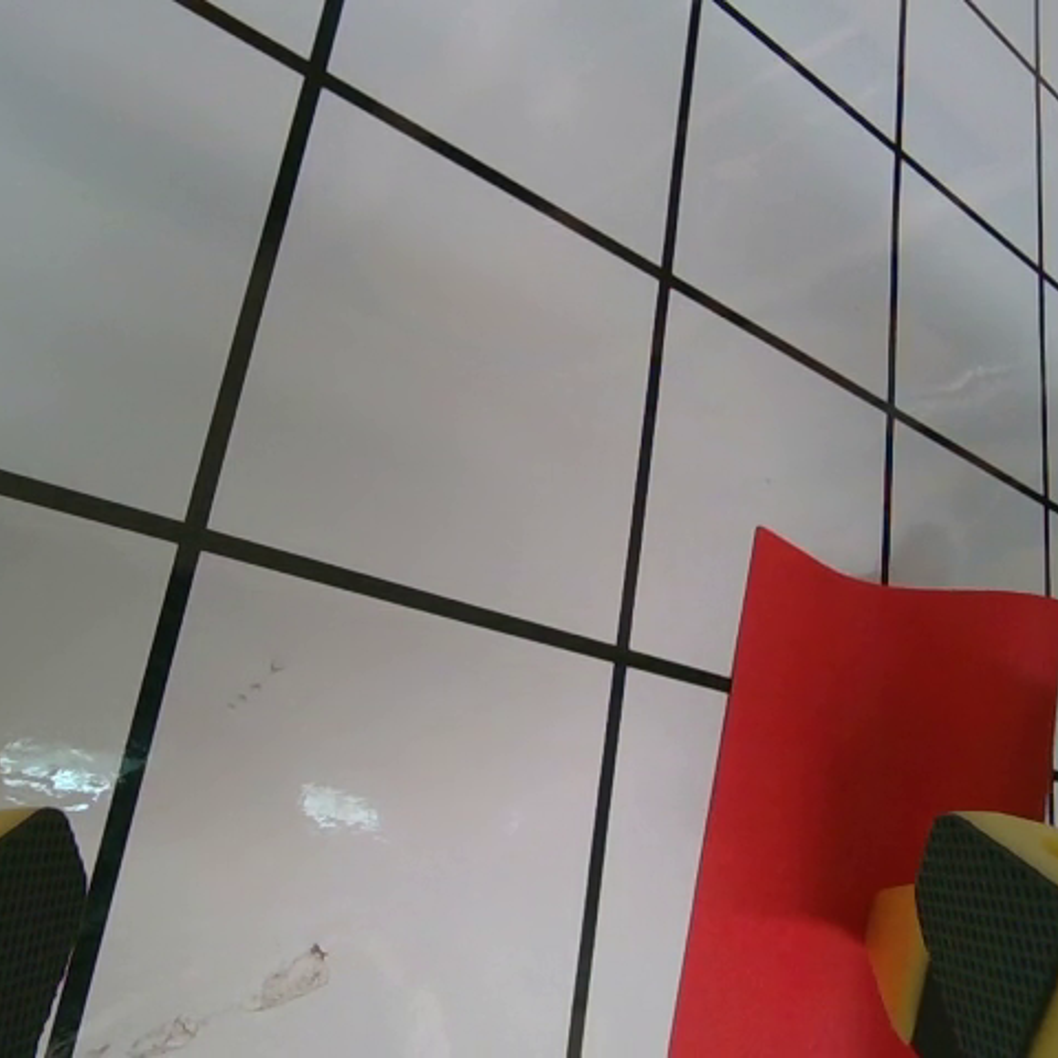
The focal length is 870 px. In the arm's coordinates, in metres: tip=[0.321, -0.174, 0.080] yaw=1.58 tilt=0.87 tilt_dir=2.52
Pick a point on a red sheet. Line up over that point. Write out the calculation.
Red sheet: at (891, 706)
Where the gripper would land: (263, 798)
Offset right in the picture ≈ 0.182 m
Offset up in the picture ≈ 0.016 m
Picture right, in the arm's axes = (cos(yaw), sin(yaw)) = (cos(1.58), sin(1.58)) = (-0.009, 1.000)
Picture up, in the arm's axes = (-sin(yaw), cos(yaw)) = (-1.000, -0.009)
Move = offset right × picture right + offset up × picture up = 0.182 × (-0.009, 1.000) + 0.016 × (-1.000, -0.009) = (-0.018, 0.182) m
New position = tip + move = (0.321, -0.174) + (-0.018, 0.182) = (0.303, 0.008) m
Length of the move = √((-0.018)² + 0.182²) = 0.183 m
Lined up already (within 0.02 m)? 0.183 ≥ 0.02, so no
